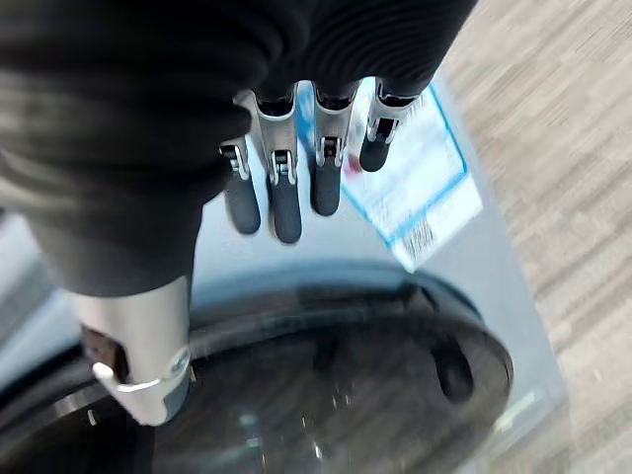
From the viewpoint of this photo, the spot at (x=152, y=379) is 8 cm away.
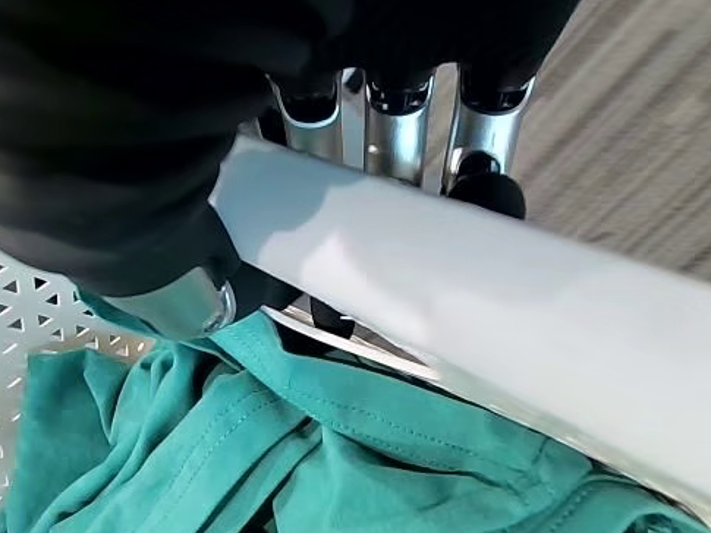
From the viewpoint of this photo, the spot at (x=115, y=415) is 21 cm away.
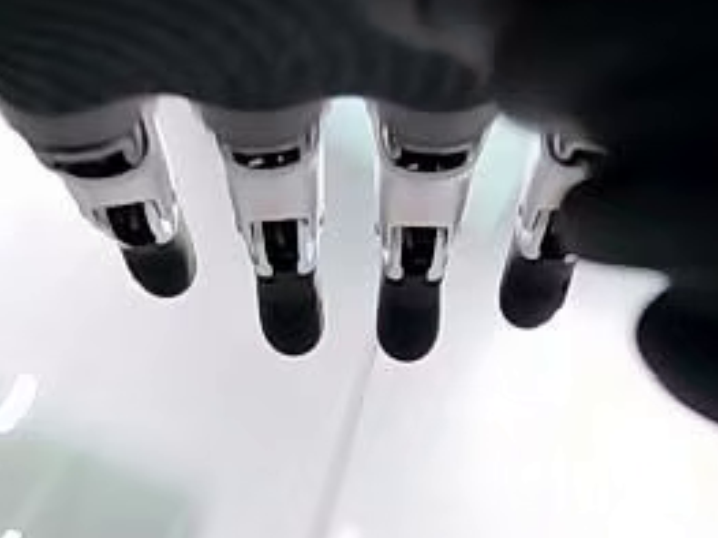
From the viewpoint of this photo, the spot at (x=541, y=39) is 9 cm away.
